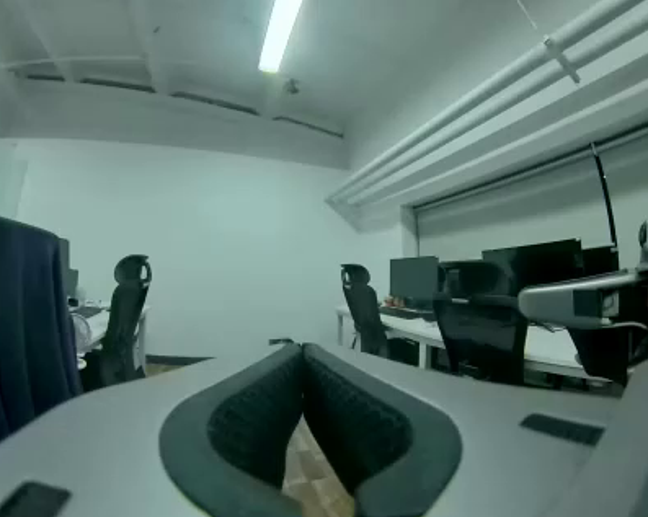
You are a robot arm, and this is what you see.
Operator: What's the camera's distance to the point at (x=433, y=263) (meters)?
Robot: Roughly 1.963 meters
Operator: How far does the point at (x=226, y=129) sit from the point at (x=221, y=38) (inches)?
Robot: Roughly 49.0 inches
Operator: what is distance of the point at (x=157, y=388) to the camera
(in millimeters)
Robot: Roughly 64 millimeters
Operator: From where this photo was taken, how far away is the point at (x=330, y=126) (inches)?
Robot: Roughly 141.5 inches
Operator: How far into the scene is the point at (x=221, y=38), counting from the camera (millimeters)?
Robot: Roughly 1876 millimeters
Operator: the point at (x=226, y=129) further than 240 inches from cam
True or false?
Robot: False
